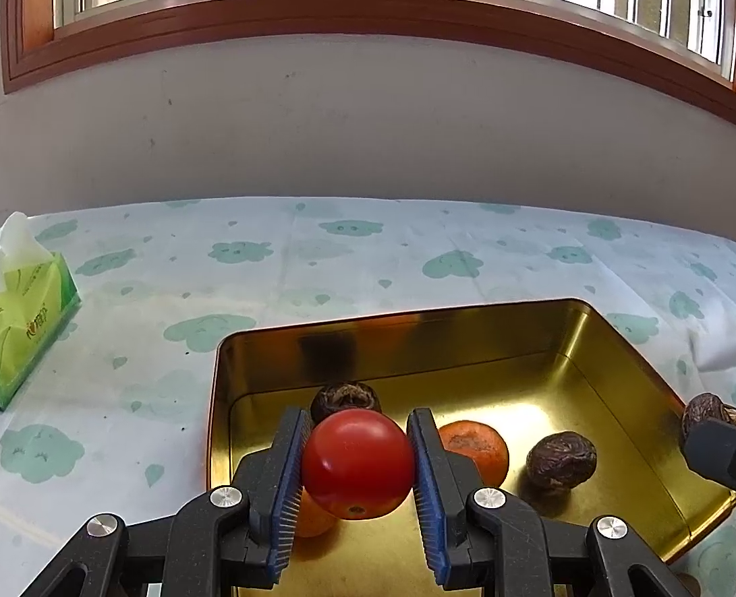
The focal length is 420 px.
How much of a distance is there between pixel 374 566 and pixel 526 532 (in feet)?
0.395

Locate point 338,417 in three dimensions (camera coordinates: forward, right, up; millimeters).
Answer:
(108, -8, -32)

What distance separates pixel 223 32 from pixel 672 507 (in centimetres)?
71.4

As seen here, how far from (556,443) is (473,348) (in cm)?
8.8

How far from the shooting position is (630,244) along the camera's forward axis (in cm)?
47.5

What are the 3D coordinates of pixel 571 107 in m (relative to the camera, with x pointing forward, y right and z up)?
(0.558, 0.328, 0.308)

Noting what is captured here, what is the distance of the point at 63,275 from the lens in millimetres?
277

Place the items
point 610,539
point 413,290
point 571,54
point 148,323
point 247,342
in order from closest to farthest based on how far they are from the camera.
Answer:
point 610,539 → point 247,342 → point 148,323 → point 413,290 → point 571,54

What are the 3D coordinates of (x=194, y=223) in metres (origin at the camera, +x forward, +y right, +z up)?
(0.449, -0.201, 0.089)

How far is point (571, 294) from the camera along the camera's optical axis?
0.362 m

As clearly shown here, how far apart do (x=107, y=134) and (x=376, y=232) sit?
19.93 inches

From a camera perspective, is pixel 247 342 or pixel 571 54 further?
pixel 571 54

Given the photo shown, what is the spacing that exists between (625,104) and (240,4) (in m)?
0.627

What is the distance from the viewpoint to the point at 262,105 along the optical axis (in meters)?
0.560

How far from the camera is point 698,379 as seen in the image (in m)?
0.248

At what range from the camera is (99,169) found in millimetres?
591

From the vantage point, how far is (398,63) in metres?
0.532

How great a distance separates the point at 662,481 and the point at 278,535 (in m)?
0.232

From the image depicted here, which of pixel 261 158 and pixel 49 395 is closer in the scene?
pixel 49 395

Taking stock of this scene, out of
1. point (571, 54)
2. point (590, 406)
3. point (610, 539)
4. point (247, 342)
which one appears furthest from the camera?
point (571, 54)

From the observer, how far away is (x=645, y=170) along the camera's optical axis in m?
0.606

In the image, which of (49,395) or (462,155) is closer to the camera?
(49,395)

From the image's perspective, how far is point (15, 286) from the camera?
0.230 metres
